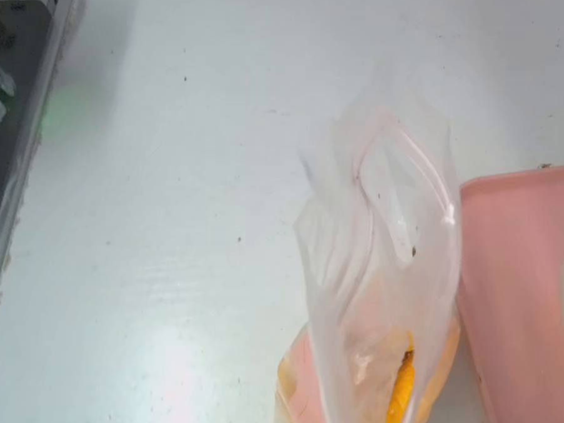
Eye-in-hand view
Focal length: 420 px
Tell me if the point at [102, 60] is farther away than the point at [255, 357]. yes
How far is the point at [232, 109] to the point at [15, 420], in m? 0.208m
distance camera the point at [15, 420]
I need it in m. 0.214m
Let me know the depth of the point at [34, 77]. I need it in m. 0.325m
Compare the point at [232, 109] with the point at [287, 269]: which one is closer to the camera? the point at [287, 269]
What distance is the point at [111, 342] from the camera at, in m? 0.229m
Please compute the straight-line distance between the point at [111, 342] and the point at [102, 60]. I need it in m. 0.206m
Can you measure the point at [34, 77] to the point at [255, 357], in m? 0.242m
